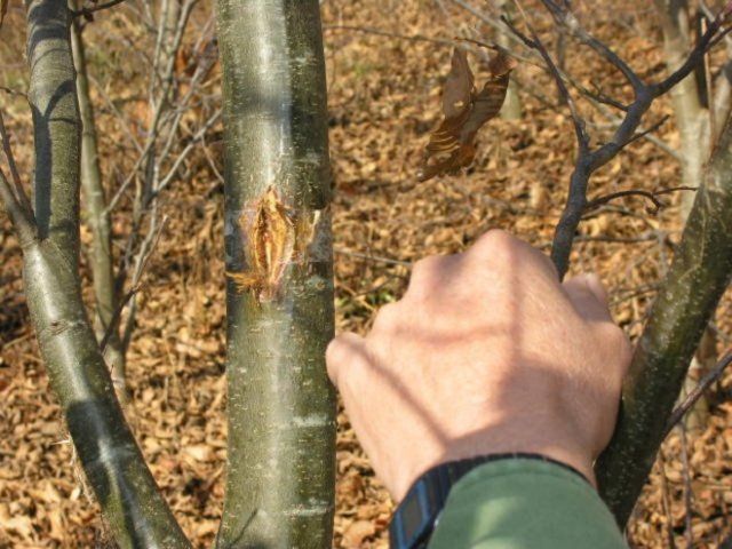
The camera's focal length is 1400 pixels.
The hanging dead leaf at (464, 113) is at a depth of 0.749 m.
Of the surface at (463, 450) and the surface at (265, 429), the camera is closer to the surface at (463, 450).
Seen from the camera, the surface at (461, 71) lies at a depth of 0.749 m.
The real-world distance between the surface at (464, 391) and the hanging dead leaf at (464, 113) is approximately 0.221 m.
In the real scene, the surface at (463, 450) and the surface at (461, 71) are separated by 0.262 m, point to point.
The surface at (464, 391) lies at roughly 0.573 m from the camera.
